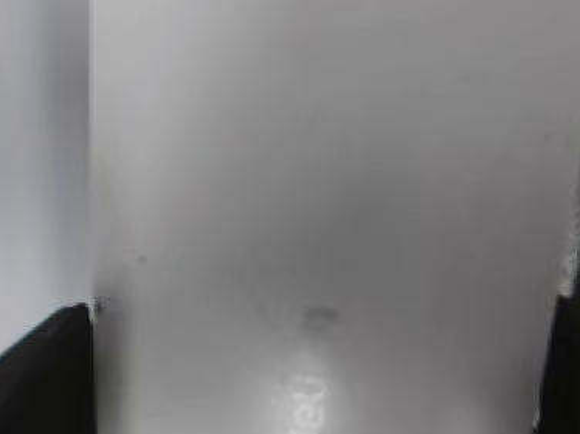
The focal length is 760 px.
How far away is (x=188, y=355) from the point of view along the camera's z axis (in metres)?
0.109

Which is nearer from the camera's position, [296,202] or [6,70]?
[296,202]

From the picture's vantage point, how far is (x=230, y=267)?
0.104m

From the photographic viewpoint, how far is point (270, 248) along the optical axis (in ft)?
0.336

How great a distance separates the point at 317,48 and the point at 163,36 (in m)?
0.019

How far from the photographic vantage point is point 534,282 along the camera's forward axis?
0.101 m

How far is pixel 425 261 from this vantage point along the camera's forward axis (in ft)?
0.331

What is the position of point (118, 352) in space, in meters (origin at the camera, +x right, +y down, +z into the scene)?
(-0.024, 0.019, 0.111)

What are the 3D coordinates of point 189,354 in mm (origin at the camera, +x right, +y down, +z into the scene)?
(-14, 19, 109)

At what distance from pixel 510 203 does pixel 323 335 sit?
0.102 feet

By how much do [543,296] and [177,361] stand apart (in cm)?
5.2

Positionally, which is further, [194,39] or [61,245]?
[61,245]

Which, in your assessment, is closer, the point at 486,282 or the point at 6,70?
the point at 486,282

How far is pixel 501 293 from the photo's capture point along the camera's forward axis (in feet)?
0.335

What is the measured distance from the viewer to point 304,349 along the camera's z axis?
10.7 centimetres

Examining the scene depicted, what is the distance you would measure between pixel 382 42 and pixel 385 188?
19 millimetres

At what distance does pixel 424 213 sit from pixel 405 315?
0.015 m

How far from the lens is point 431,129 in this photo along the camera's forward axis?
9.5 cm

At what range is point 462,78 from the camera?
0.306 feet

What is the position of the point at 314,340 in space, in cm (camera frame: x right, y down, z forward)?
(0.3, 1.7, 10.6)

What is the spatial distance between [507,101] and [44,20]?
0.261 ft
